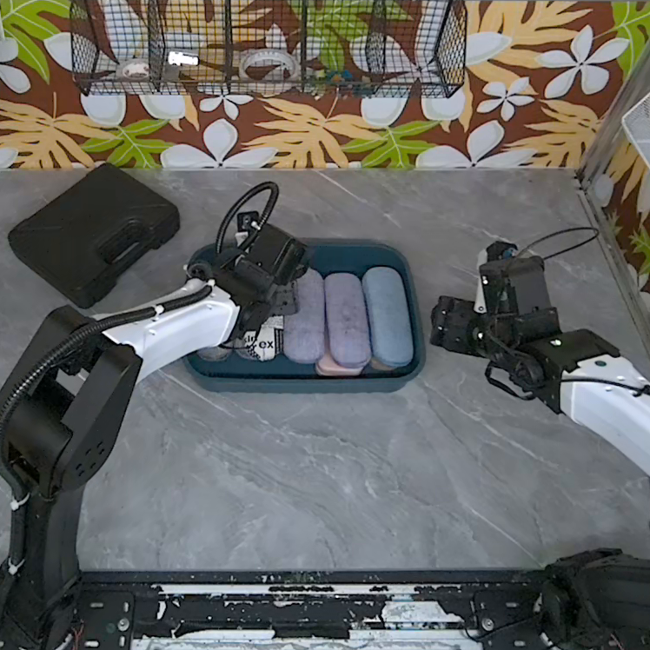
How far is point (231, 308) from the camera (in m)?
0.670
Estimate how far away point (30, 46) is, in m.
1.050
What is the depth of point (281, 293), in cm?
88.0
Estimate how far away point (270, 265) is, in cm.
74.8
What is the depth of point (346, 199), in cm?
119.7
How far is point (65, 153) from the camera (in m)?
1.237
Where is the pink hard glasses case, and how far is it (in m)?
(328, 366), 0.935 m
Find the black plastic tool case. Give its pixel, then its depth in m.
(93, 228), 1.070 m
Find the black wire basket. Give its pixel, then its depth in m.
(156, 23), 0.978 m
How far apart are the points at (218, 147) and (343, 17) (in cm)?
36.5
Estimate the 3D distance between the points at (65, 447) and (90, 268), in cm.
54.6
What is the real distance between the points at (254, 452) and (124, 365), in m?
0.446
